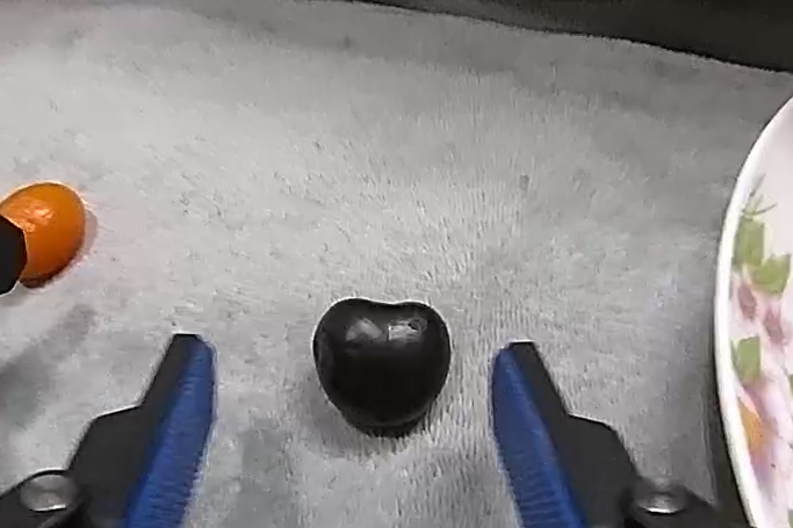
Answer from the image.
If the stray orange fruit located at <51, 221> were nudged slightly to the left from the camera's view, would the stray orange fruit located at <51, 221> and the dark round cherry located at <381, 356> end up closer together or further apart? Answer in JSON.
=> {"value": "further apart"}
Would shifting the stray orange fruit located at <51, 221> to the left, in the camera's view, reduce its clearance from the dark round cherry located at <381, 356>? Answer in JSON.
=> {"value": "no"}
